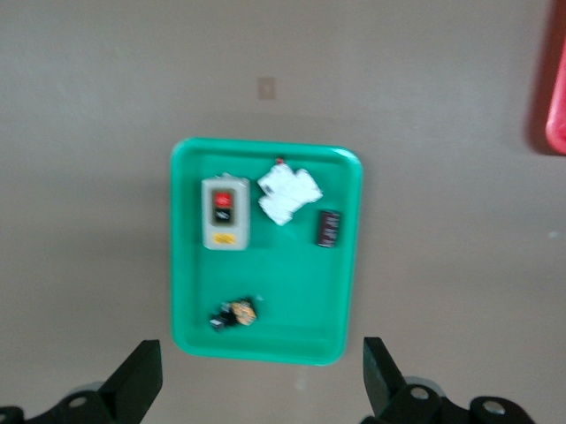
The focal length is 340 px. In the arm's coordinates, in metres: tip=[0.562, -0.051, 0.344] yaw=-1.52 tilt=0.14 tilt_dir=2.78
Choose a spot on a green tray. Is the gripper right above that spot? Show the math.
Green tray: at (283, 292)
Where the gripper would land: (291, 212)
Offset right in the picture ≈ -0.015 m
Offset up in the picture ≈ -0.134 m
Picture right, in the arm's axes = (cos(yaw), sin(yaw)) = (cos(-1.52), sin(-1.52)) = (0.051, -0.999)
Picture up, in the arm's axes = (-sin(yaw), cos(yaw)) = (0.999, 0.051)
Move = offset right · picture right + offset up · picture up = -0.015 · (0.051, -0.999) + (-0.134) · (0.999, 0.051) = (-0.135, 0.008) m
Goal = tip + move = (0.562, -0.051) + (-0.135, 0.008) = (0.427, -0.043) m
Distance to move = √((-0.135)² + 0.008²) = 0.135 m
Lined up (within 0.02 m)? 0.135 ≥ 0.02, so no
